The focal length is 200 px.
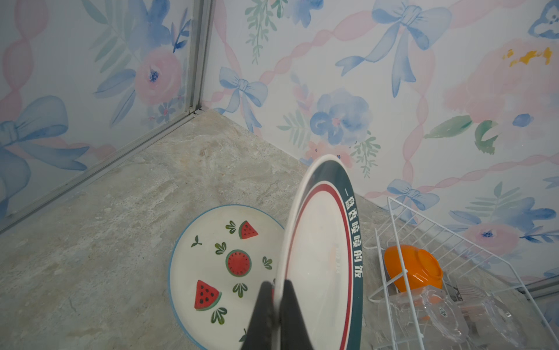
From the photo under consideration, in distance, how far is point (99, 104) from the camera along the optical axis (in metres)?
0.338

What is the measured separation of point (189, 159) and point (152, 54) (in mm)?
209

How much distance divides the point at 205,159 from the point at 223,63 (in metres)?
0.261

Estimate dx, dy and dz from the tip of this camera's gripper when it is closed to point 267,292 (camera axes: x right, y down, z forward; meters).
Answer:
(-0.002, -0.006, -0.010)

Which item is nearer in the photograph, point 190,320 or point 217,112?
point 190,320

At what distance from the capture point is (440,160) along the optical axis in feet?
1.662

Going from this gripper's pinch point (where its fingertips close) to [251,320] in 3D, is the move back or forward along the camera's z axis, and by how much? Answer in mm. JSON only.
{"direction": "back", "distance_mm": 25}

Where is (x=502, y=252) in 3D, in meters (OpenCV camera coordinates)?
(0.704, 0.207, 0.601)

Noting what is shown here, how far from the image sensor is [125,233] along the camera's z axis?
0.951ft

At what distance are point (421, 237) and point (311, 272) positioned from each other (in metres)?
0.593

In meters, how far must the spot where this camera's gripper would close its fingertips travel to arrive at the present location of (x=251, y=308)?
0.211

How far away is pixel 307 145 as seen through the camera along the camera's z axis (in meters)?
0.584

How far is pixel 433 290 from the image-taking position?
0.299 m

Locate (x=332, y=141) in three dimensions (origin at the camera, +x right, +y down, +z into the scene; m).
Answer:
(0.164, -0.103, 0.556)

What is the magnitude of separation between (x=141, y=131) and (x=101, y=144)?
0.099 meters

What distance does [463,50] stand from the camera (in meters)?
0.384

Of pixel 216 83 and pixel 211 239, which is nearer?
pixel 211 239

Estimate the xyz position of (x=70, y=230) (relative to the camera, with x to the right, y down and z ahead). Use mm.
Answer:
(-281, 65, 267)

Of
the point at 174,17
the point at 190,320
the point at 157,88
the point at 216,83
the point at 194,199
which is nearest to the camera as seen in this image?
the point at 190,320

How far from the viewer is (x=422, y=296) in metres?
0.289

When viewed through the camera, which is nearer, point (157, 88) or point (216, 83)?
point (157, 88)

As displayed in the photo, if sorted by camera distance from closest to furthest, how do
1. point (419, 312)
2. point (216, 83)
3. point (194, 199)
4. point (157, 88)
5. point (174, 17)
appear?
point (419, 312) < point (194, 199) < point (174, 17) < point (157, 88) < point (216, 83)

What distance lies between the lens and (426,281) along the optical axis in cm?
37.2

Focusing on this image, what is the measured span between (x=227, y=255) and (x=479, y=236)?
756mm

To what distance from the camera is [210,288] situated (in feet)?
0.862

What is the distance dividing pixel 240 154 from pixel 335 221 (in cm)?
35.5

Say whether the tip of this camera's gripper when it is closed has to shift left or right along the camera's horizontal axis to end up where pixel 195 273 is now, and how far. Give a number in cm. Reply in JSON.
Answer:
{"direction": "left", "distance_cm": 10.7}
